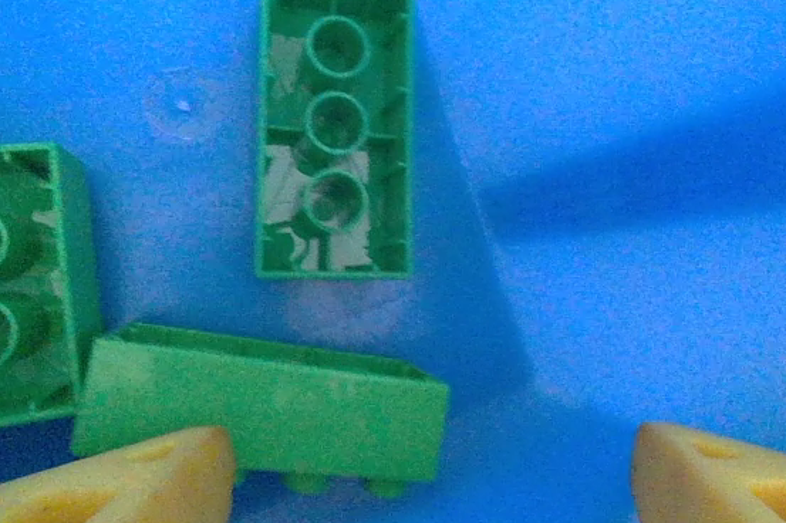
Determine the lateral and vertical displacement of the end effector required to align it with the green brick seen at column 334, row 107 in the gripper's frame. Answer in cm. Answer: 2.0 centimeters left, 4.7 centimeters up
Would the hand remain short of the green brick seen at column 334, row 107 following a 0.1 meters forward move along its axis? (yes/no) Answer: no
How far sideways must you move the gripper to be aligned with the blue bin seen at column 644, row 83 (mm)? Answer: 41 millimeters right
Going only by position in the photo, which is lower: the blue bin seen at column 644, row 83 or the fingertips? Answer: the fingertips
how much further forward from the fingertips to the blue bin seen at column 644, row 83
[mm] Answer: 41 millimeters
